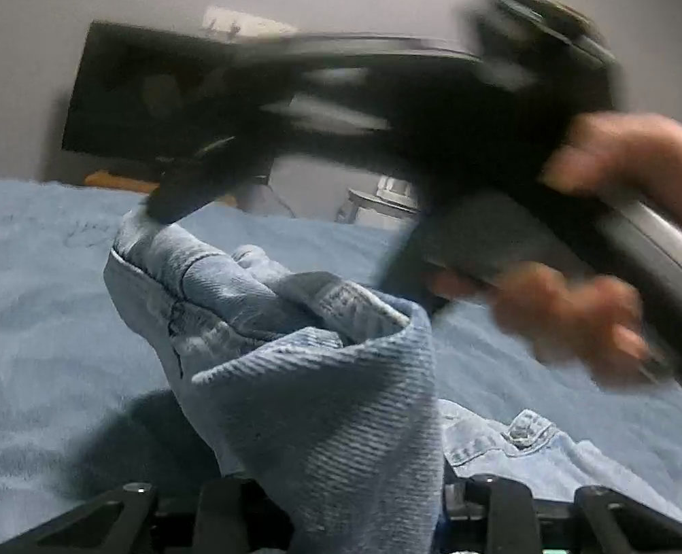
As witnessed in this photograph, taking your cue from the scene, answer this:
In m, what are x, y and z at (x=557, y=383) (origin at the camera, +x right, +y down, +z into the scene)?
(0.314, 0.149, 0.679)

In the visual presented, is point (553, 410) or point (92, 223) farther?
point (92, 223)

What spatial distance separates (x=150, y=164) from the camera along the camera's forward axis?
5.395ft

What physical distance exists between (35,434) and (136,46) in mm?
1543

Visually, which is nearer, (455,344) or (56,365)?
(56,365)

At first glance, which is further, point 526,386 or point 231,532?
point 526,386

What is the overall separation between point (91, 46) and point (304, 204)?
1003 mm

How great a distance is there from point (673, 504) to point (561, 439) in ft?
0.560

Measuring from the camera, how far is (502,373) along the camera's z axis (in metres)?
0.643

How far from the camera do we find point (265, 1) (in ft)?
5.541

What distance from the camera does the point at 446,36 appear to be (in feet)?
6.221

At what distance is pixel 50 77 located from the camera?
5.032ft

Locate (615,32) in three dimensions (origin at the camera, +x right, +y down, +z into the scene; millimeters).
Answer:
(1329, -1264, 2051)

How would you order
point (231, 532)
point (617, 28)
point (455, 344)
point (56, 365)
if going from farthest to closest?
point (617, 28)
point (455, 344)
point (56, 365)
point (231, 532)

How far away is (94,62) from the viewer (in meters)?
1.436

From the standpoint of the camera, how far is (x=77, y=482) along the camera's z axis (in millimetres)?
266

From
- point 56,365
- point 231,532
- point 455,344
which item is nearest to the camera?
point 231,532

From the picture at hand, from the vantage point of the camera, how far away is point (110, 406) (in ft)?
1.151

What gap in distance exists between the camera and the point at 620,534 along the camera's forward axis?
0.069 m

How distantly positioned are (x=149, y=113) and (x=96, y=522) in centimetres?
171.6

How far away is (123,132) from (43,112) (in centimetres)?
37.1

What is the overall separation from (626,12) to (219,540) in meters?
2.815

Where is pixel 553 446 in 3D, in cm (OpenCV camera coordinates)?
(21.2, 16.6, 45.5)
